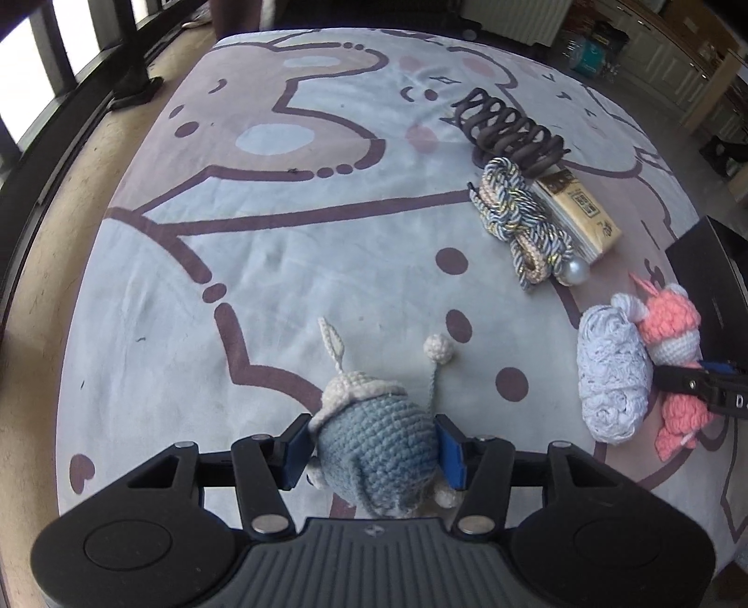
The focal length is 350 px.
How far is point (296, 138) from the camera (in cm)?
24.2
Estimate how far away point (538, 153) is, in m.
0.207
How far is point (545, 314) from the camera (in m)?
0.207
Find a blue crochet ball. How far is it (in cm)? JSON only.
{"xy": [377, 450], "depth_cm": 11.8}
